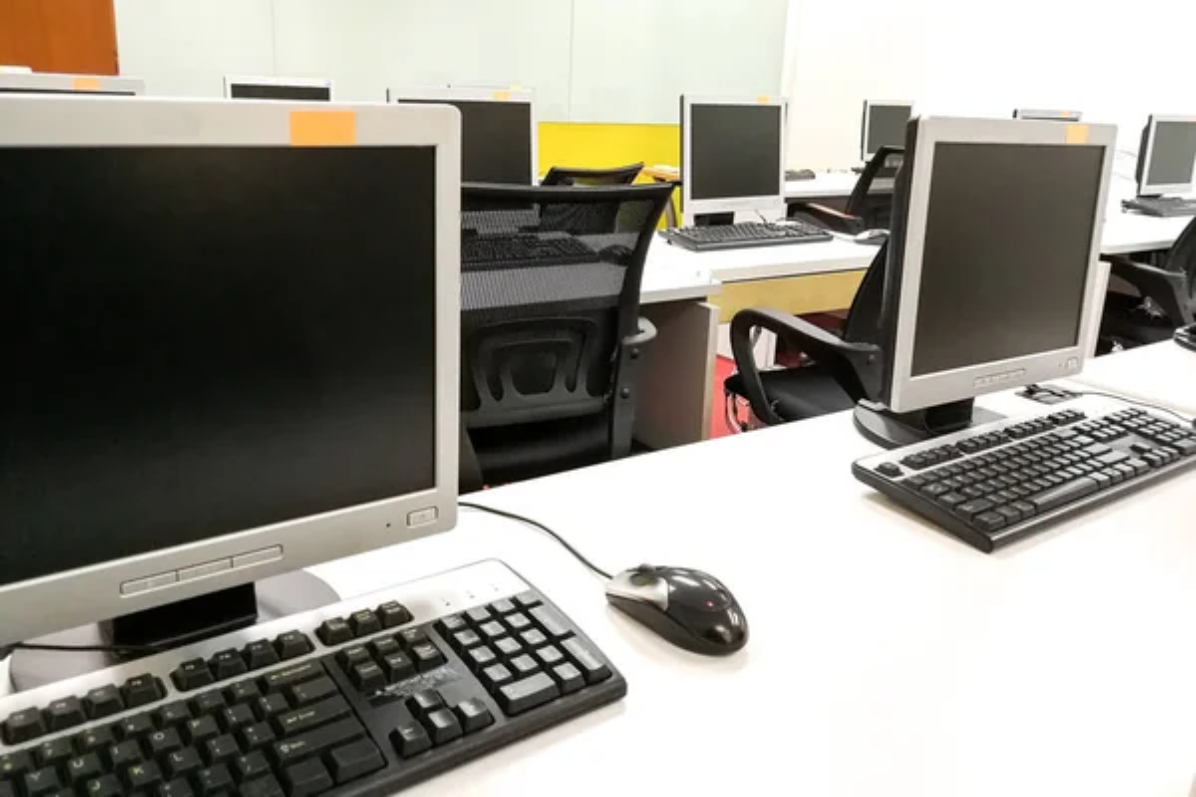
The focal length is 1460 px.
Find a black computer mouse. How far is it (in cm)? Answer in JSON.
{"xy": [682, 608], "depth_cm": 114.4}
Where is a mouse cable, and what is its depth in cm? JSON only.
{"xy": [541, 529], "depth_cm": 131.2}
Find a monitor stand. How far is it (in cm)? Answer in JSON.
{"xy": [172, 626], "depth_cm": 111.2}
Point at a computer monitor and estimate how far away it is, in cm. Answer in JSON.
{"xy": [987, 265], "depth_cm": 149.1}
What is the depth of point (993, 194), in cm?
146.2
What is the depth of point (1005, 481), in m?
1.375
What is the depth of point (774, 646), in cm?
114.7
